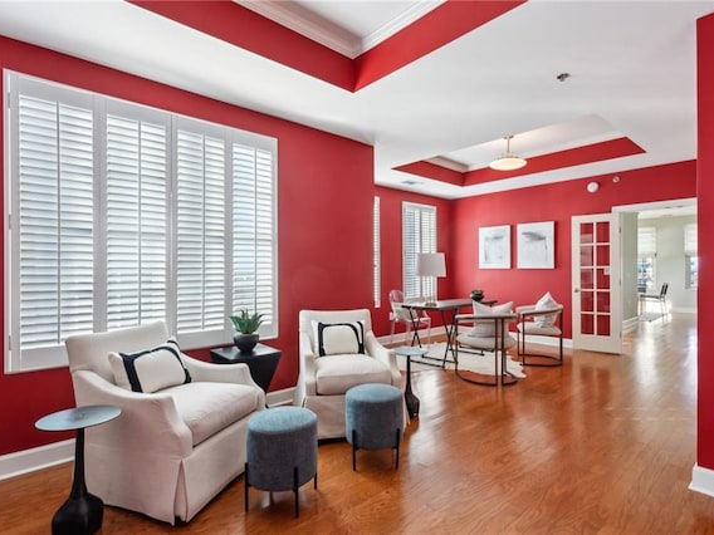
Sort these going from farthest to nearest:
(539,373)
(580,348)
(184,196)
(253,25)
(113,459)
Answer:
(580,348) → (539,373) → (184,196) → (253,25) → (113,459)

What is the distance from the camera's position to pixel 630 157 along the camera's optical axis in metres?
4.96

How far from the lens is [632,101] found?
10.7ft

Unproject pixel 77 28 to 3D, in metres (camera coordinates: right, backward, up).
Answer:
(-1.70, -2.43, 1.46)

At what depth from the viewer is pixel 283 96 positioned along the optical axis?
3.30m

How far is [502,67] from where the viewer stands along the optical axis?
2716mm

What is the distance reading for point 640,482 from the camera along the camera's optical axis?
2.24 meters

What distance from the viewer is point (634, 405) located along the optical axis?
350 cm

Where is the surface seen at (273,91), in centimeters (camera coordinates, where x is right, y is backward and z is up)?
(-68, -321, 145)

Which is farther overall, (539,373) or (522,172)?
(522,172)

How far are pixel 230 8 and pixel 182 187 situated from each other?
1367 mm

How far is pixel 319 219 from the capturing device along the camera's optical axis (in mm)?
4095

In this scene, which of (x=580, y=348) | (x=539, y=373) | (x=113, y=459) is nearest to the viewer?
(x=113, y=459)

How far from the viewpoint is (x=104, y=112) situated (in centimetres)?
284

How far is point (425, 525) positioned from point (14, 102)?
3.46 meters

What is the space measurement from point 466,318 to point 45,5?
4.26 metres

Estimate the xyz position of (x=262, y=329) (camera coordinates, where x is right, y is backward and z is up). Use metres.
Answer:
(-0.88, -3.66, -0.58)

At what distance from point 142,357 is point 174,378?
244 millimetres

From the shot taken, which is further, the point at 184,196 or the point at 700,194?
the point at 184,196

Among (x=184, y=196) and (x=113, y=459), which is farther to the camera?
(x=184, y=196)

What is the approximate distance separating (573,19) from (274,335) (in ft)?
10.9

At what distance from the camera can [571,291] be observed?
6.08 meters

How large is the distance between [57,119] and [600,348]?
678 centimetres
